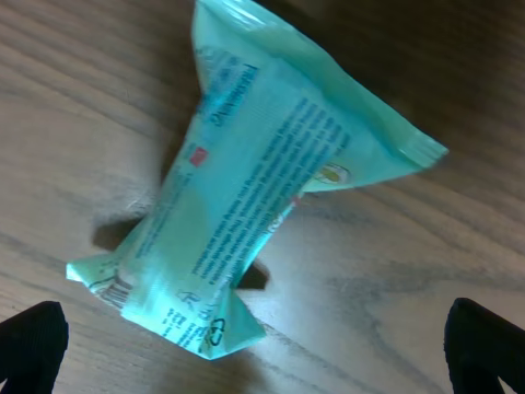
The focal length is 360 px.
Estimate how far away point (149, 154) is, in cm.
14.1
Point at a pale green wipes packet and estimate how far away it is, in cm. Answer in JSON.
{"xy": [294, 132], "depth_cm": 9.6}
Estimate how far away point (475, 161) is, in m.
0.131
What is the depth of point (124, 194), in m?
0.148
